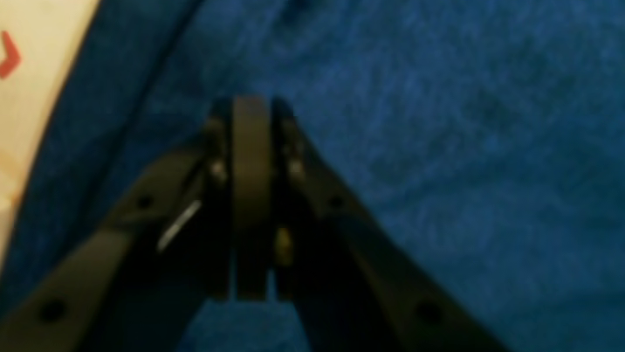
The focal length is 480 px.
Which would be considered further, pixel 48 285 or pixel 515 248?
pixel 515 248

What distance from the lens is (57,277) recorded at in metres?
0.07

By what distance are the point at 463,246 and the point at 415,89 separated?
0.06 meters

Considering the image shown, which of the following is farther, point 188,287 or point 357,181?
point 357,181

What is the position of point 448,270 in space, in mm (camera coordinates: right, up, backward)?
(44, -31, -168)

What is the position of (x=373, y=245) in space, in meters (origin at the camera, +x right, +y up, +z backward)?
(0.009, -0.011, -0.079)

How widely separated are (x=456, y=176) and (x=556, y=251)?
53mm

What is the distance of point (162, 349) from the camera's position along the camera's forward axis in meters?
0.09

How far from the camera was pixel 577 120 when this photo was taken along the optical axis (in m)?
0.17

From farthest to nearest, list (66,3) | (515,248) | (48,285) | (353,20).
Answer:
(515,248) → (353,20) → (66,3) → (48,285)

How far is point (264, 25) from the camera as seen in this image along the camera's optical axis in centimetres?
13.3

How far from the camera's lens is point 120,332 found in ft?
0.22

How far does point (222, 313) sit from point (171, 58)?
0.07 meters

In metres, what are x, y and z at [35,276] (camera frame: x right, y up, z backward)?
(-0.074, -0.027, -0.118)

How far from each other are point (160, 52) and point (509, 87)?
11.3cm

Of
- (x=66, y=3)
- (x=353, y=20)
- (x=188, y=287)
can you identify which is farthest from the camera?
(x=353, y=20)

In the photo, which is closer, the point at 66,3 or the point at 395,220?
the point at 66,3

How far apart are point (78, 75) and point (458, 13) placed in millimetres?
117

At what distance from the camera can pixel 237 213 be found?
0.10 meters

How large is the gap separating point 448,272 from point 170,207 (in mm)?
114

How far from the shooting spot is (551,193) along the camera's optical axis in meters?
0.18

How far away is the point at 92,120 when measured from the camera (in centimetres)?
12.0

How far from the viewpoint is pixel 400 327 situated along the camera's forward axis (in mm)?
64
